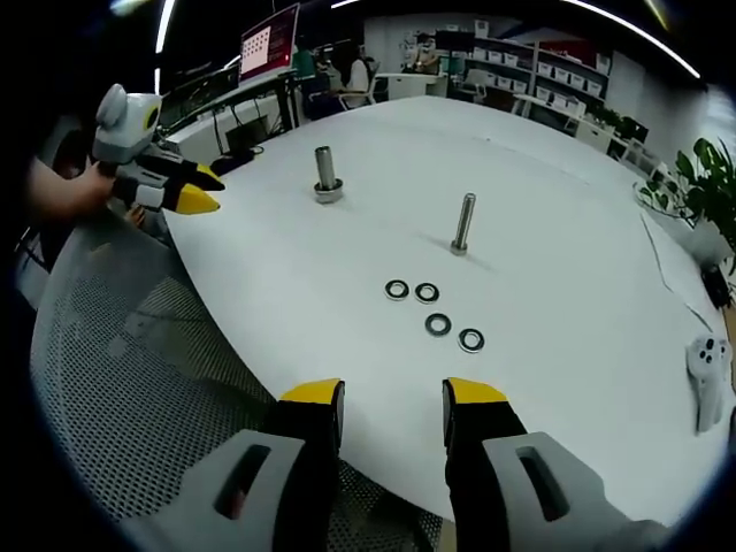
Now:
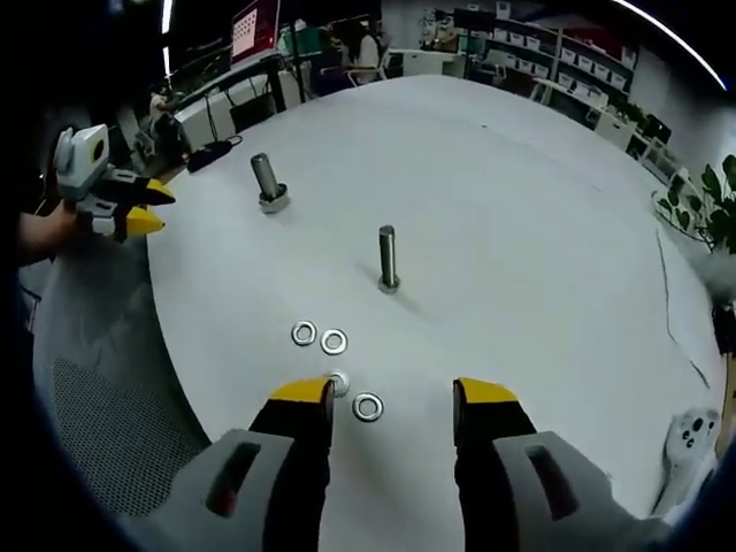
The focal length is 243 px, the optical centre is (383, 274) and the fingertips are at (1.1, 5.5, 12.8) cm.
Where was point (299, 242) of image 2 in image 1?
[365, 222]
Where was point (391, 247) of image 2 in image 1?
[470, 213]
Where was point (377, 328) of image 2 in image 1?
[459, 280]
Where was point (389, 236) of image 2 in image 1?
[471, 202]
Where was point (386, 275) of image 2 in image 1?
[461, 238]
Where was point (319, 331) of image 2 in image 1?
[410, 287]
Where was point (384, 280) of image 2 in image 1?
[457, 243]
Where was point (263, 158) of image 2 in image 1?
[327, 150]
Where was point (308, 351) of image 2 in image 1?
[405, 303]
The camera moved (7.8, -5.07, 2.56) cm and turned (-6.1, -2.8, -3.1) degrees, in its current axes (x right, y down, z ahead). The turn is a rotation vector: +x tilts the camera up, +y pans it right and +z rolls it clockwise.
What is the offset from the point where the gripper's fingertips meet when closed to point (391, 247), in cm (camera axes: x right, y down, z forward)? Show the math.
In image 1: (470, 213)
Lens distortion: too large to triangulate
Estimated depth ≈ 14.8 cm
Right of the camera = (x − centre x) × depth / focal length = (391 − 383) × 14.8 / 243 = 0.5 cm
Down from the camera = (y − centre y) × depth / focal length = (247 − 274) × 14.8 / 243 = -1.6 cm
Offset = (right, down, depth) − fingertips = (0.5, -1.6, 14.8) − (1.1, 5.5, 12.8) = (-0.6, -7.1, 2.0) cm
Between the fingers? no
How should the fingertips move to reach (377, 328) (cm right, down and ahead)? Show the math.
In image 1: (459, 280)
Lens distortion: small
With the camera's turn undone = (459, 280) rotated by (6.1, 2.8, 3.1) degrees = (473, 258)
Shift in x = 473 − 377 = 96 px
Pixels from centre = 473 − 383 = 90 px
Depth = (focal length × move right − pixels from centre × move ahead) / shift = (243 × 7.8 − 90 × 2.56) / 96 = (1895.4 − 230.4) / 96 = 1665 / 96 = 17.3 cm
Right of the camera = (x − centre x) × depth / focal length = (377 − 383) × 17.3 / 243 = -0.4 cm
Down from the camera = (y − centre y) × depth / focal length = (328 − 274) × 17.3 / 243 = 3.8 cm
Offset = (right, down, depth) − fingertips = (-0.4, 3.8, 17.3) − (1.1, 5.5, 12.8) = (-1.5, -1.7, 4.5) cm
Between the fingers? no
